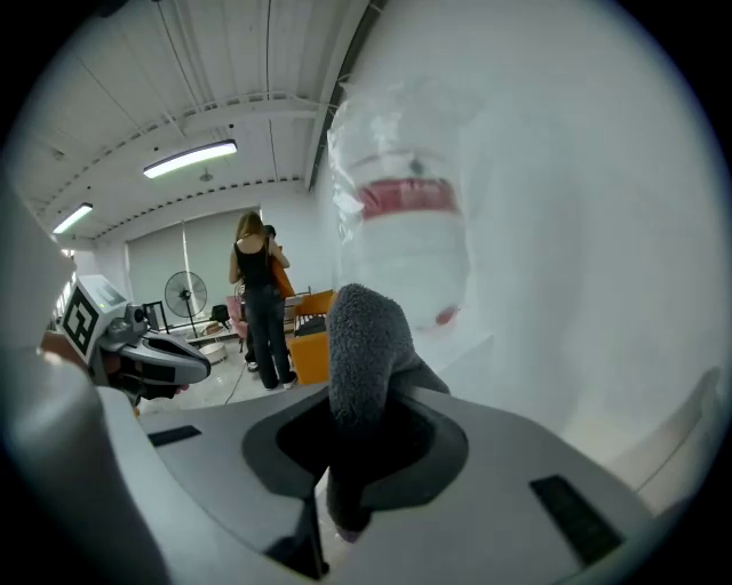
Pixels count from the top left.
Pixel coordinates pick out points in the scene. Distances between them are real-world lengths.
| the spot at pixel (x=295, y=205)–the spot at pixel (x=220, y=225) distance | 1.59 meters |
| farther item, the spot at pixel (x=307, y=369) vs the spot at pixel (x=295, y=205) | The spot at pixel (x=295, y=205) |
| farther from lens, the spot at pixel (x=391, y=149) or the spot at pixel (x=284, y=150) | The spot at pixel (x=284, y=150) |
